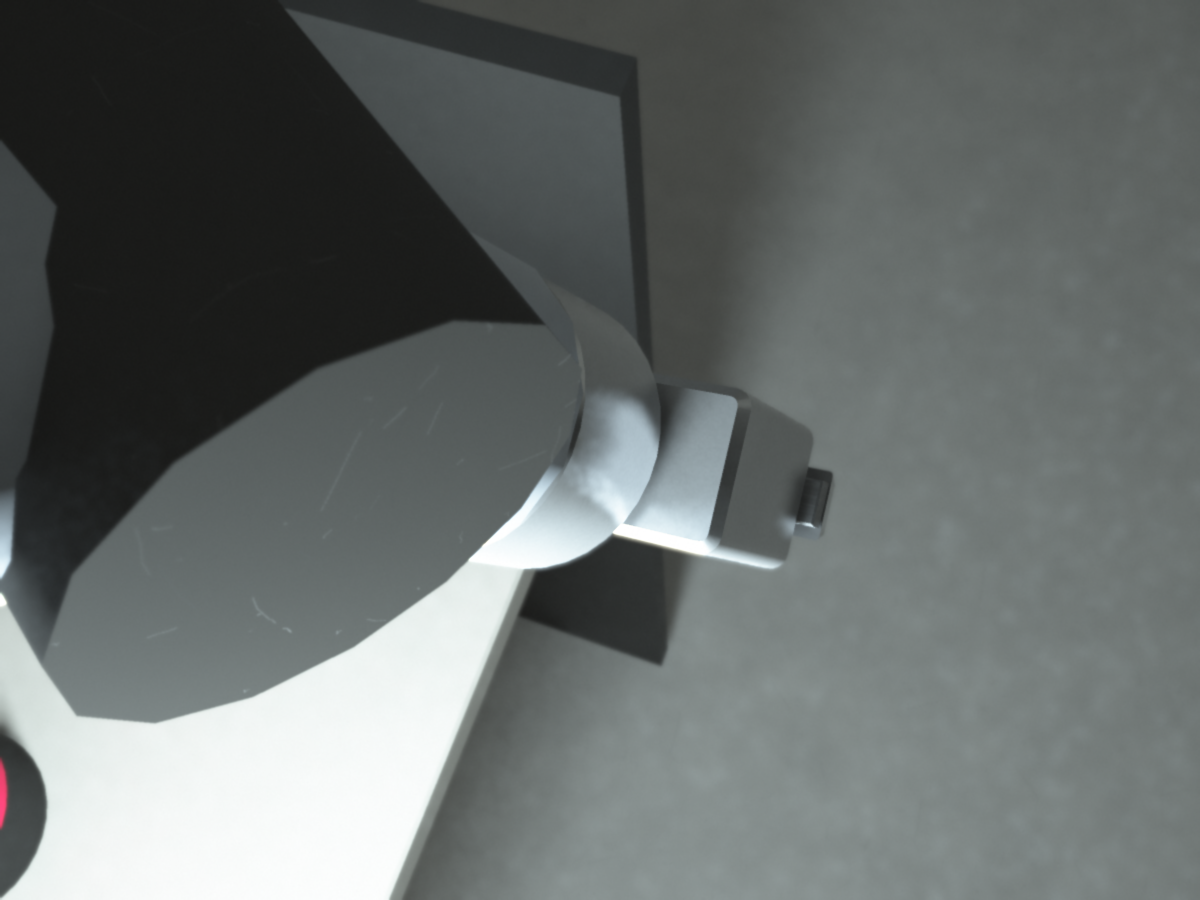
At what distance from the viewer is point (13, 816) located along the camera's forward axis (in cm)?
57.7

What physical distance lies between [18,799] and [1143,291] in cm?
129.8

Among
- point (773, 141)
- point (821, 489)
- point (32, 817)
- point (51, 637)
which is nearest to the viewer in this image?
point (51, 637)

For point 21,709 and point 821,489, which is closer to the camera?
point 821,489

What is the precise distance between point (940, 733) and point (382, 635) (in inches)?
32.62

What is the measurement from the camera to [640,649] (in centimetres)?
131.2

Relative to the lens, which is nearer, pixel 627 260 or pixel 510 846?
pixel 627 260

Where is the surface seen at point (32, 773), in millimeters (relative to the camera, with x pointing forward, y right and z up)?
(605, -262, -149)

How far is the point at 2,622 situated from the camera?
2.118ft

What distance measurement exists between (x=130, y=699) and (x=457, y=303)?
0.073 m

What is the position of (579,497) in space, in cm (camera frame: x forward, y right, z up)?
(25.7, -0.4, -0.9)

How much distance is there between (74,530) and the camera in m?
0.146

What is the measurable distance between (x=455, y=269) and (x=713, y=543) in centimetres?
12.5

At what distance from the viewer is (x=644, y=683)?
52.81 inches

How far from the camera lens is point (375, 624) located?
0.700 ft

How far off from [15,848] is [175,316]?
519 millimetres

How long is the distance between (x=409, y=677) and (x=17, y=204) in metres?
0.489

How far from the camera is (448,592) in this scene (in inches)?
25.10

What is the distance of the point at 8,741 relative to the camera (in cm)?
60.6

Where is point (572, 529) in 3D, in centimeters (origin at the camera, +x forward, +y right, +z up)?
(26.6, -0.6, -1.6)

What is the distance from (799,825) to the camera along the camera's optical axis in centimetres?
127.7

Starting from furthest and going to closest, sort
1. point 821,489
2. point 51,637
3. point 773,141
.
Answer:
point 773,141 > point 821,489 > point 51,637
